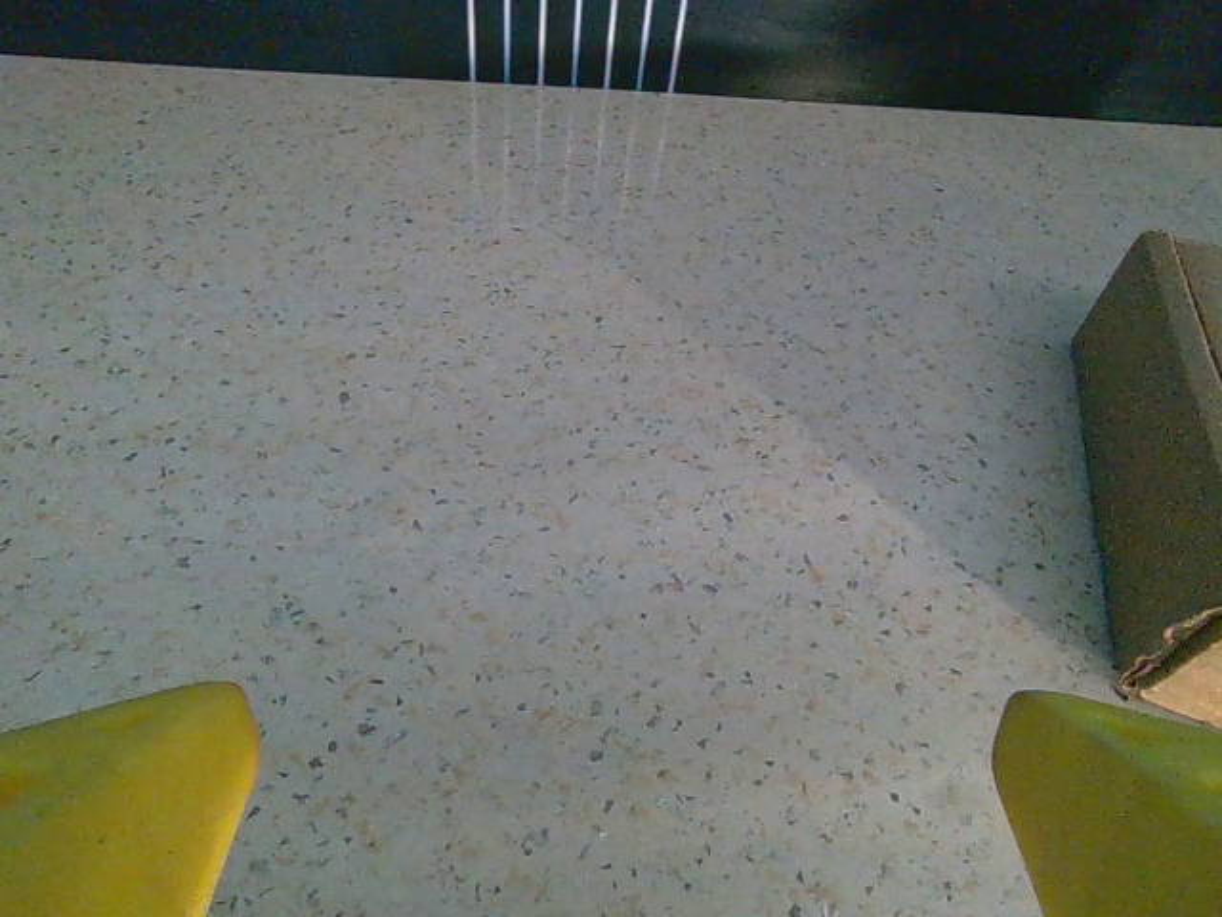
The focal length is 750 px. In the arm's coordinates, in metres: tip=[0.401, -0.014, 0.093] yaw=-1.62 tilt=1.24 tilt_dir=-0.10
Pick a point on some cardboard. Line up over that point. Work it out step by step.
Cardboard: pixel (1148, 344)
Spot straight below the gripper: (573, 895)
Error right in the image ≈ 0.174 m
Error up in the image ≈ 0.152 m
Image right, in the arm's axes = (cos(yaw), sin(yaw)) = (cos(-1.62), sin(-1.62)) = (-0.049, -0.999)
Image up, in the arm's axes = (-sin(yaw), cos(yaw)) = (0.999, -0.049)
Move = error right × image right + error up × image up = 0.174 × (-0.049, -0.999) + 0.152 × (0.999, -0.049) = (0.143, -0.181) m
Target = tip + move = (0.401, -0.014) + (0.143, -0.181) = (0.544, -0.195) m
Length of the move = √(0.143² + (-0.181)²) = 0.231 m
Lined up before the move (within 0.02 m)? 0.231 ≥ 0.02, so no
